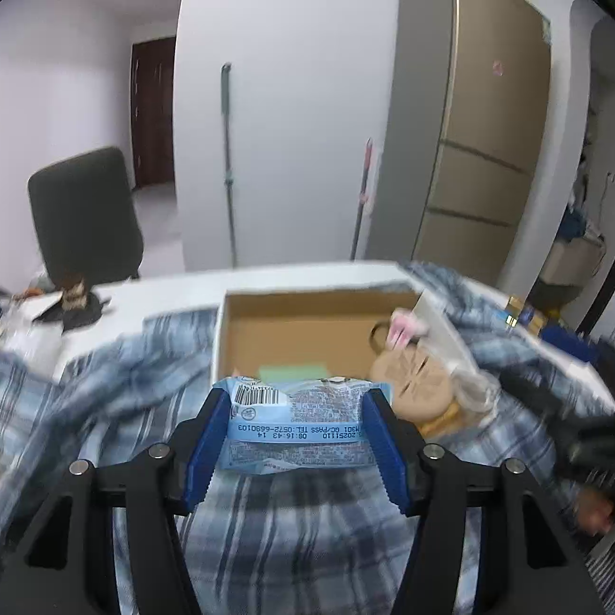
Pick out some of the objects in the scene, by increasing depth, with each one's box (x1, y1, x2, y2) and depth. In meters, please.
green sponge: [258, 364, 330, 384]; 0.260 m
cardboard box: [212, 289, 477, 382]; 0.328 m
dark gray office chair: [28, 147, 144, 287]; 0.742 m

